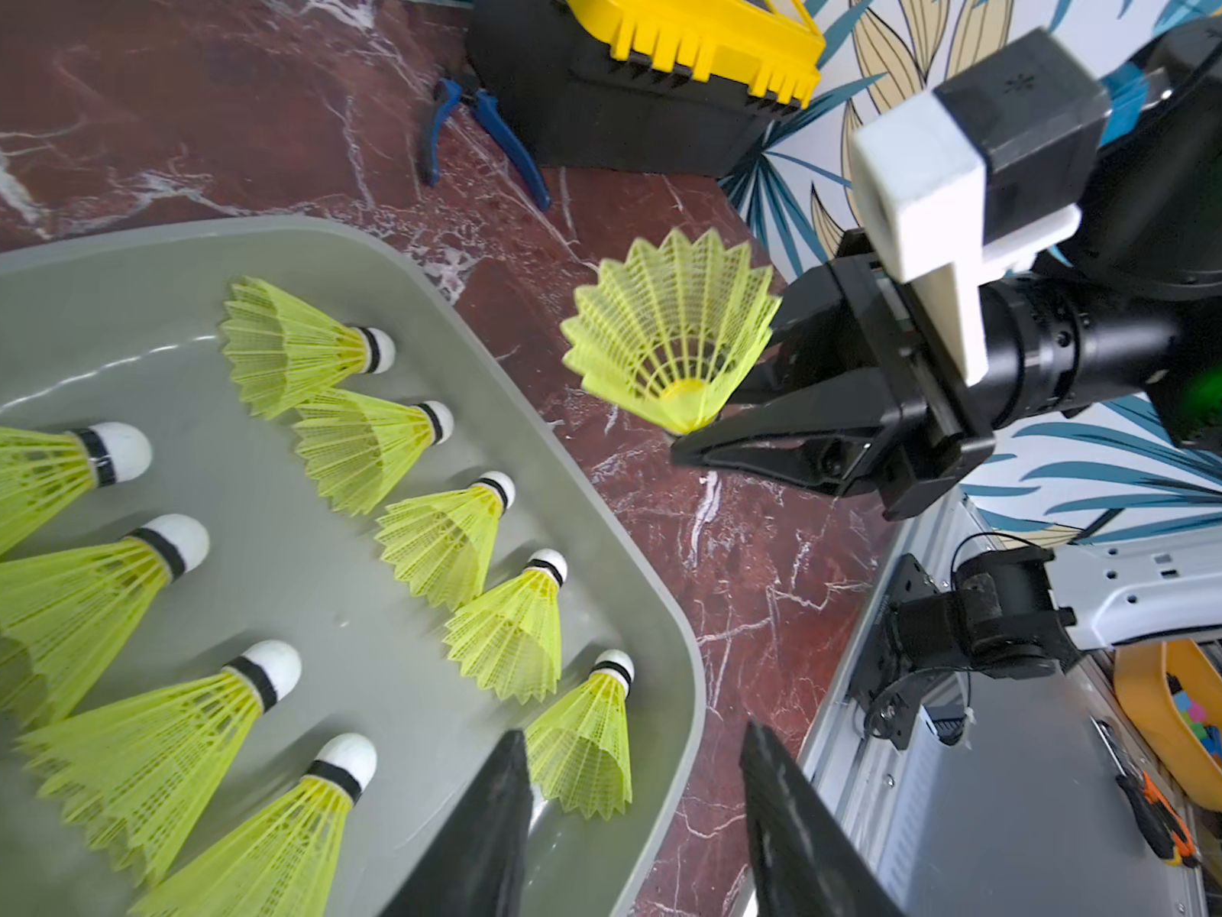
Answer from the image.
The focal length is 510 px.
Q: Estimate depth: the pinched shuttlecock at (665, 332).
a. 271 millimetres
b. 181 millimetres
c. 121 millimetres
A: b. 181 millimetres
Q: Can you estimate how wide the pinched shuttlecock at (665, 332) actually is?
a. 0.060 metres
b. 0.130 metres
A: a. 0.060 metres
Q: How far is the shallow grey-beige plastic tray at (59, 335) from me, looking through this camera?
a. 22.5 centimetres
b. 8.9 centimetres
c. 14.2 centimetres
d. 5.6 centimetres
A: a. 22.5 centimetres
